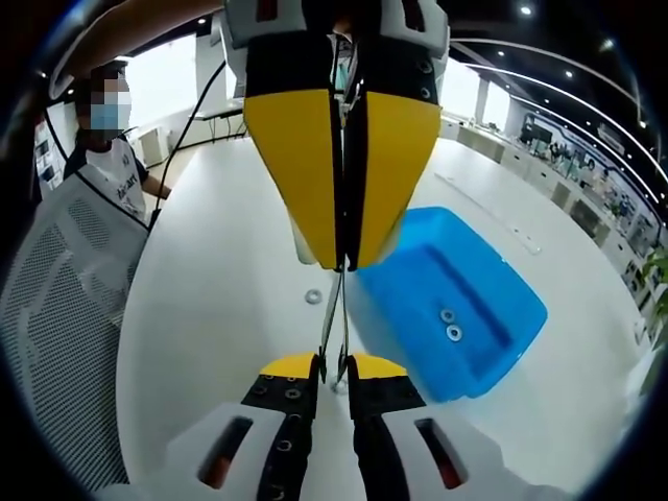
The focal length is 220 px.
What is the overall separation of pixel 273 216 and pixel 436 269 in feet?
0.698

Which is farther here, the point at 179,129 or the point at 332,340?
the point at 179,129

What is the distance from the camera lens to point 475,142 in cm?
231.4

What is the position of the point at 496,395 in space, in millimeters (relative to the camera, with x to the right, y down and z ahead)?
(134, 117, 120)

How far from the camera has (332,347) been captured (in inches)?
6.23

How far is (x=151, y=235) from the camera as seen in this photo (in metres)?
0.243

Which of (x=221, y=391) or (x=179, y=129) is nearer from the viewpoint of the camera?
(x=221, y=391)

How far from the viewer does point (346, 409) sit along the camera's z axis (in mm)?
123

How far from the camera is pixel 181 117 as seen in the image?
2.894 meters

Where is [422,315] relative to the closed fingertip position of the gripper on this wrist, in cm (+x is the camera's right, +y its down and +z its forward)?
(5.0, -2.4, 0.2)

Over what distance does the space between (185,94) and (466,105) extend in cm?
577.9

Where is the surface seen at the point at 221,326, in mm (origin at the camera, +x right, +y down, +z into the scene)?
(-96, 59, 161)

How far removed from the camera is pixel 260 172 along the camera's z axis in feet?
1.306

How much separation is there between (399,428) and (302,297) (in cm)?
15.1

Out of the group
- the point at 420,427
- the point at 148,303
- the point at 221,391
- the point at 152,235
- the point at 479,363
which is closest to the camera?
the point at 420,427

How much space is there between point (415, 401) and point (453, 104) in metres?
5.233

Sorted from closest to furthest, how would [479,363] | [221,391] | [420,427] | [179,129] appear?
[420,427] < [221,391] < [479,363] < [179,129]

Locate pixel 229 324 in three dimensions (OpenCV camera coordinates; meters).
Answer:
(-0.090, 0.057, 0.164)

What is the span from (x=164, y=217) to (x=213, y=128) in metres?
4.230

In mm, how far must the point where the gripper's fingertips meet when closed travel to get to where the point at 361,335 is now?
44

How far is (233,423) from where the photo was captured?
1.87 inches

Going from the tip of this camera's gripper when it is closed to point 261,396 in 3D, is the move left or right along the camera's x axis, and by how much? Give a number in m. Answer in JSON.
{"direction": "left", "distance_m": 0.031}

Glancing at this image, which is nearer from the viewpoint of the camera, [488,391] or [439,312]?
[488,391]

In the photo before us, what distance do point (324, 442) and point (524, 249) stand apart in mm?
387

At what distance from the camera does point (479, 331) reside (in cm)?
16.6

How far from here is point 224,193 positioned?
33.2 centimetres

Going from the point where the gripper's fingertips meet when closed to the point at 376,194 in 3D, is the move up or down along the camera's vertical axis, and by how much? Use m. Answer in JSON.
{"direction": "up", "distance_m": 0.077}
